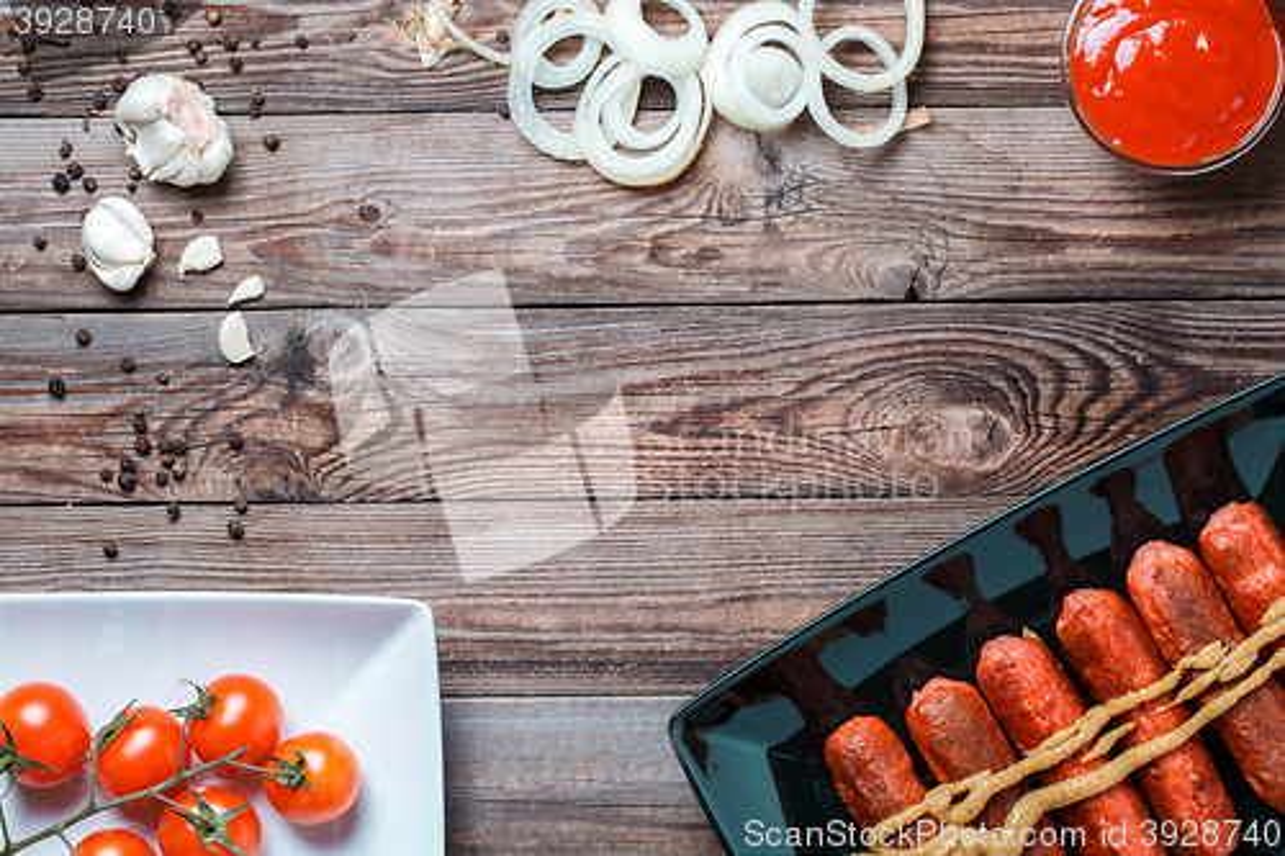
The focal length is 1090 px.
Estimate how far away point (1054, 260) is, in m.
0.481
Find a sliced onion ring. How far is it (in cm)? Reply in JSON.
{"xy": [826, 109], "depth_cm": 47.5}
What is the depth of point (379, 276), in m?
0.481
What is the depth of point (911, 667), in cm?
43.5
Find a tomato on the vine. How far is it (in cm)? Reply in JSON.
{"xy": [142, 751], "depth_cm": 43.6}
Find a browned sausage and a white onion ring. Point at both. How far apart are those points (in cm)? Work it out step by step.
Browned sausage: at (970, 749), depth ≈ 41.5 cm
White onion ring: at (528, 80), depth ≈ 47.9 cm
Gap in the image plane ≈ 32.6 cm
Depth gap = 47.9 − 41.5 = 6.4 cm
Total distance = √(gap in the image plane² + depth gap²) = √(32.6² + 6.4²) = 33.2 cm
